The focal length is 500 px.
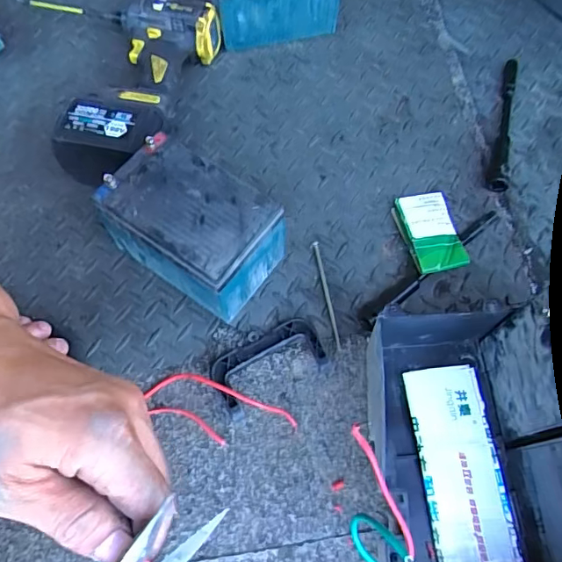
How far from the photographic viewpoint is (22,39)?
0.665 metres

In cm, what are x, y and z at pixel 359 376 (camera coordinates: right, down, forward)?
(7.7, 9.3, 48.6)

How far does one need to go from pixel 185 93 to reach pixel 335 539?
1.754 ft

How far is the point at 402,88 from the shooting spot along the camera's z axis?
0.615 m

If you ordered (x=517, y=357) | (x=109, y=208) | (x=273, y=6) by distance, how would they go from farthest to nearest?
(x=273, y=6) → (x=109, y=208) → (x=517, y=357)

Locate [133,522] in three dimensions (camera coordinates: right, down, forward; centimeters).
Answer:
(-6.9, 11.3, 23.4)

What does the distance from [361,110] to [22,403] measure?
0.516 meters

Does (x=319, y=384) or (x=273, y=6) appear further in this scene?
(x=273, y=6)

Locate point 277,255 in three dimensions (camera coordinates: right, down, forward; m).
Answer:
(-0.004, -0.027, 0.516)

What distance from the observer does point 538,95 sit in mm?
602

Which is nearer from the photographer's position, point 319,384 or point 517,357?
point 517,357

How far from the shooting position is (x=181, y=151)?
0.477 meters

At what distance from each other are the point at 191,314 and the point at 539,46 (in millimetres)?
541

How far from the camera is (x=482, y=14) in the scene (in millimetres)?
648

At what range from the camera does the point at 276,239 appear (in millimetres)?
483

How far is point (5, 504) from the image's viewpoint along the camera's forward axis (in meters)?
0.216

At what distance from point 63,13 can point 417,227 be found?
54.8cm

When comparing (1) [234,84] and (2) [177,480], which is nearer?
(2) [177,480]

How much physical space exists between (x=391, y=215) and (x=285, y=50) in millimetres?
270

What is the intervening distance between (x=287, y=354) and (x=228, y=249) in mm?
130

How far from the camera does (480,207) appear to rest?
0.550m

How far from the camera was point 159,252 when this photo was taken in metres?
0.455

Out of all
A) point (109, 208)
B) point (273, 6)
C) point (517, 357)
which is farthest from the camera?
point (273, 6)
